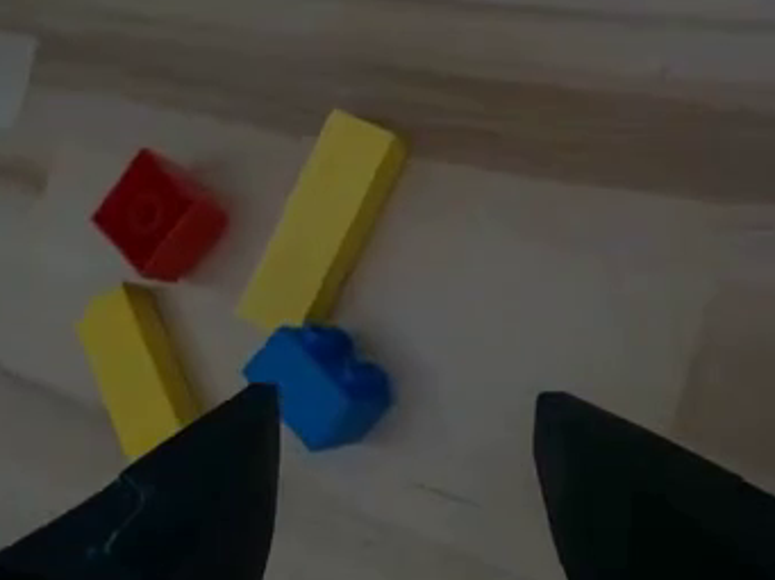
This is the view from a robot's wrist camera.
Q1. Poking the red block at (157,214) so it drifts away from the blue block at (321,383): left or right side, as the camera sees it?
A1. right

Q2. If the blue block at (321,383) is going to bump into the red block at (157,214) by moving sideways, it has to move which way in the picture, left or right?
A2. left

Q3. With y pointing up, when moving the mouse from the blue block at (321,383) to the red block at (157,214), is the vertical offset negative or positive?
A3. positive

